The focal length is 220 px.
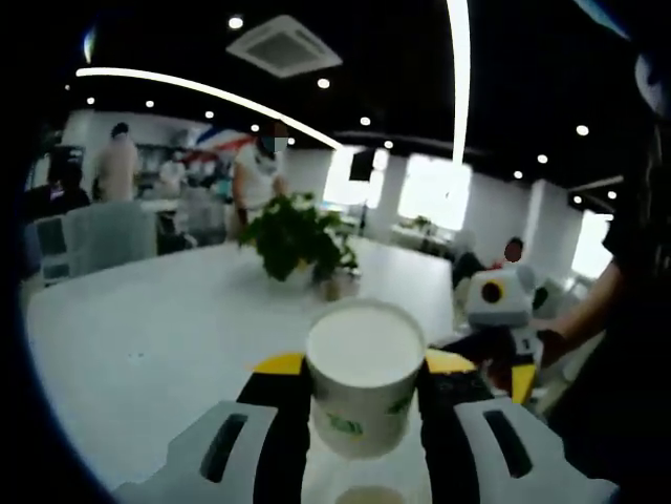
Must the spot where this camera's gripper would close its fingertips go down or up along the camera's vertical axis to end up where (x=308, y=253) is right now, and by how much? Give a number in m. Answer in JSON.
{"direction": "up", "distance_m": 0.064}

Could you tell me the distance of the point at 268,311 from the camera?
1.955 feet

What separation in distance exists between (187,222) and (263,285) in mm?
2005

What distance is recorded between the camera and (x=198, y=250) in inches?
35.24

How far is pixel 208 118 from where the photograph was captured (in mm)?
3326

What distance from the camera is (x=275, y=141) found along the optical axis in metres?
1.292

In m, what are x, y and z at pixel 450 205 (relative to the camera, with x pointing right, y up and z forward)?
(2.021, 1.156, 4.545)

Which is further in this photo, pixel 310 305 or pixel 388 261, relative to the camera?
pixel 388 261

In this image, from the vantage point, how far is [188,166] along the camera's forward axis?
3.313 m

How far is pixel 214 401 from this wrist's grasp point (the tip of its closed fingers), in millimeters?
343

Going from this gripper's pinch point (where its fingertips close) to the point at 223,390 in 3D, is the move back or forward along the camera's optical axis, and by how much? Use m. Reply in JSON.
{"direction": "forward", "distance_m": 0.171}

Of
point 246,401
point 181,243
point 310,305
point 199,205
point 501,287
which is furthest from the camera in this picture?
point 199,205

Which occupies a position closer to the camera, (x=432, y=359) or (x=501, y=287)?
(x=432, y=359)

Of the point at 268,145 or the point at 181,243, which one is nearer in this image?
the point at 268,145

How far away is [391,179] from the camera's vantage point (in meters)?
4.880

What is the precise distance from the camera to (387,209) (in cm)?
496.6

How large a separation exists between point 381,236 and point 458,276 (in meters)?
2.580

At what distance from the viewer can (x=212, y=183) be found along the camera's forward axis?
377.3 centimetres

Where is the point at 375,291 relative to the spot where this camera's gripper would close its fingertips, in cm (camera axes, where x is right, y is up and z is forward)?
(7.3, -8.6, 77.9)

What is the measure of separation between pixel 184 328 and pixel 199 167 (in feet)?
15.595

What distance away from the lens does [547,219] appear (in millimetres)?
3290

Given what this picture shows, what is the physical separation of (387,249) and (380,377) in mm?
1690

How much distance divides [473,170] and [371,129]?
244.6 cm

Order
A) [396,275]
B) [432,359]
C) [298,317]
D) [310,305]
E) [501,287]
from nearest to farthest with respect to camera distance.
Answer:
[432,359], [501,287], [298,317], [310,305], [396,275]

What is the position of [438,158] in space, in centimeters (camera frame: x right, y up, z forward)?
(182.5, 226.8, 449.7)

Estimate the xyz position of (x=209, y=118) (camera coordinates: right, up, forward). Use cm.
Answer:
(-328.2, 306.2, 334.4)

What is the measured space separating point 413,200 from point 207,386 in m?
4.974
